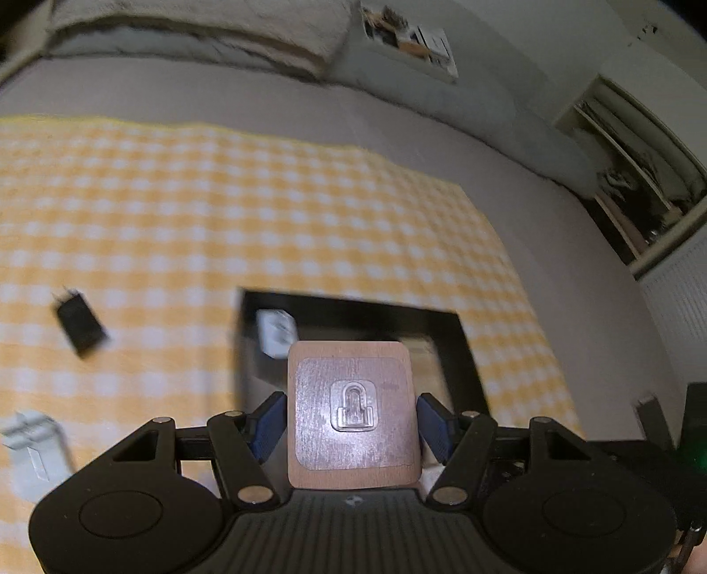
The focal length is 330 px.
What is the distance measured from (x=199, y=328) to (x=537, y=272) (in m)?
0.618

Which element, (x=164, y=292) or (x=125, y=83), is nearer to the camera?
(x=164, y=292)

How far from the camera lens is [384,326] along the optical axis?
300 mm

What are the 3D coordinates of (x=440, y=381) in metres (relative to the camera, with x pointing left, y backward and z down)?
(-0.085, -0.311, 0.058)

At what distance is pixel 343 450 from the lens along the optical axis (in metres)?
0.122

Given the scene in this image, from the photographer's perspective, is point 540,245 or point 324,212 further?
point 540,245

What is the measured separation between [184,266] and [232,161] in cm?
18.5

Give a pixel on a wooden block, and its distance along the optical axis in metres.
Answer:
(352, 413), 0.129 metres

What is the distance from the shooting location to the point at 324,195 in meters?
0.414

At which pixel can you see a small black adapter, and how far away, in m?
(80, 325), 0.189 m

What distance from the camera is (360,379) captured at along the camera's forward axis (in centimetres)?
13.6

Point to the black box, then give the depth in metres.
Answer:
(460,349), 0.292 metres

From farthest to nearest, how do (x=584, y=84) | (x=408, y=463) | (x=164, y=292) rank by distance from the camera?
(x=584, y=84)
(x=164, y=292)
(x=408, y=463)

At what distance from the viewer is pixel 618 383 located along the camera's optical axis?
1.773 feet

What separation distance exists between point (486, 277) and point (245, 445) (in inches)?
19.18

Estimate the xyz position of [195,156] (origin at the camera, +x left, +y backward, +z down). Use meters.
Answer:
(0.202, -0.351, -0.214)

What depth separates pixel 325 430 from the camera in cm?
12.5

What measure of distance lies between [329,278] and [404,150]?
16.83 inches

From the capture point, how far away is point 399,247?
0.422 meters

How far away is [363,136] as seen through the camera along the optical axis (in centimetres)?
56.5
